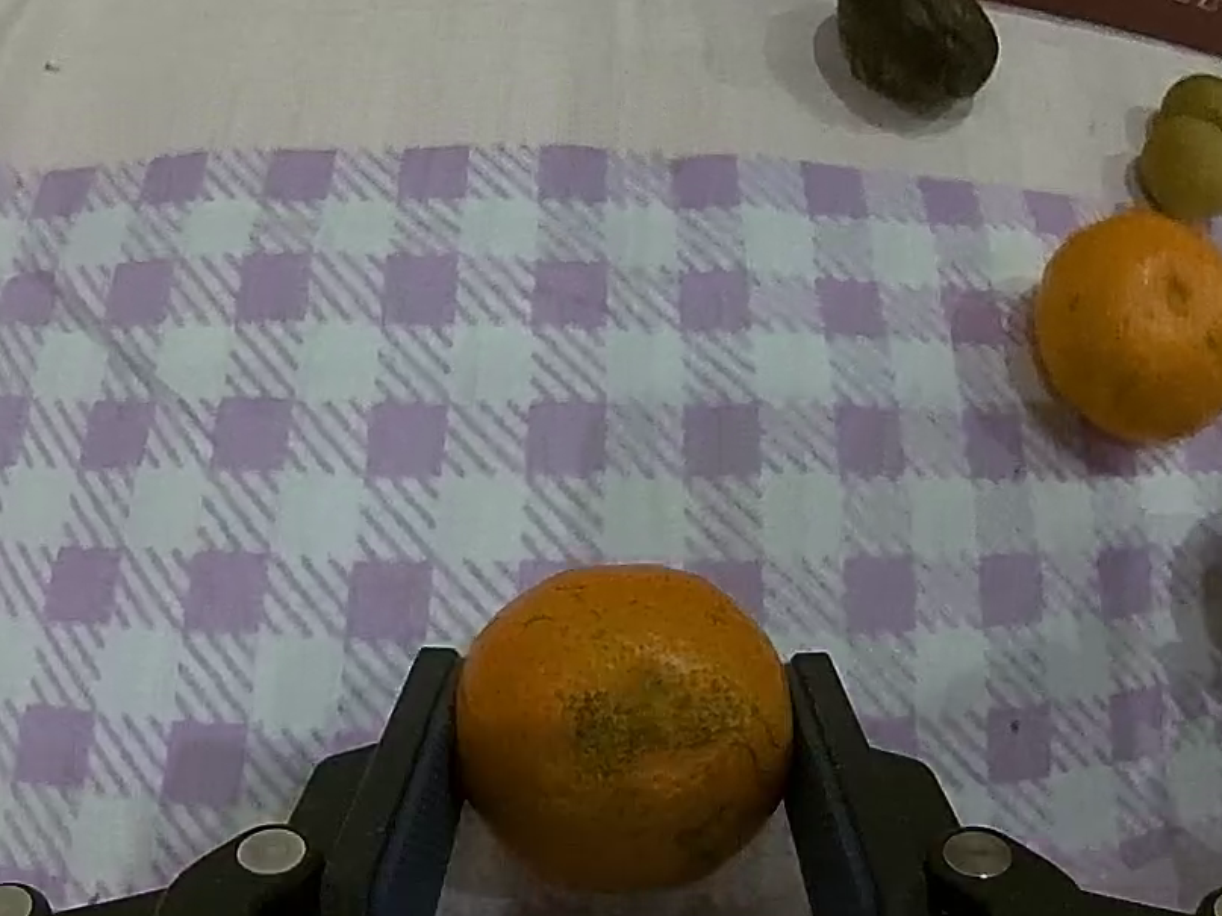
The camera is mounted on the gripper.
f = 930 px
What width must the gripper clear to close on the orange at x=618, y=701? around 3.8 cm
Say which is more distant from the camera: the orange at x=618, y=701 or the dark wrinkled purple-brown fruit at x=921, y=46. the dark wrinkled purple-brown fruit
